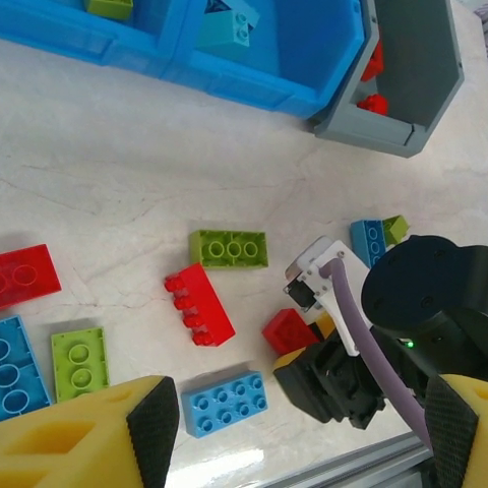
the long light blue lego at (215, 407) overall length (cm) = 7
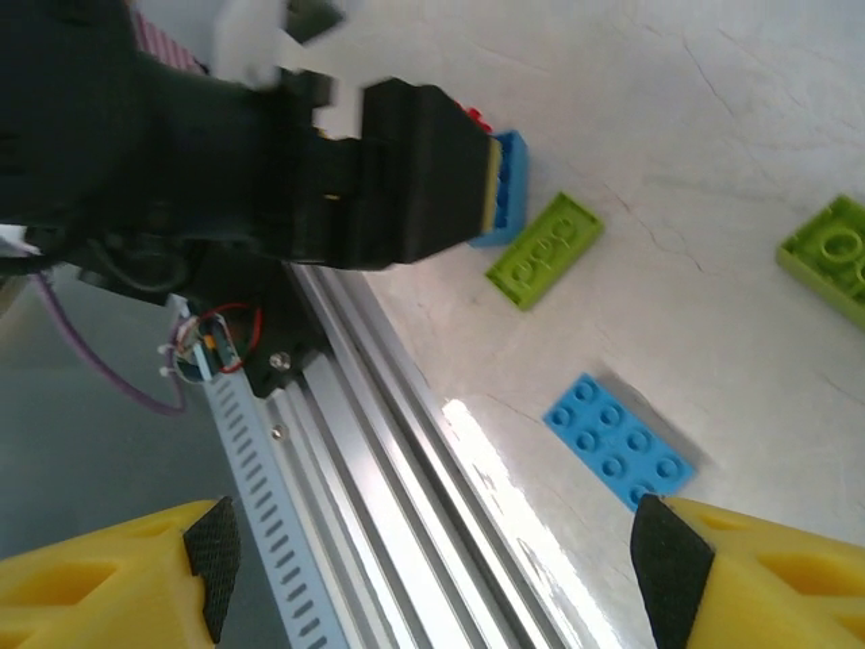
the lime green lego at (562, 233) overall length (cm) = 6
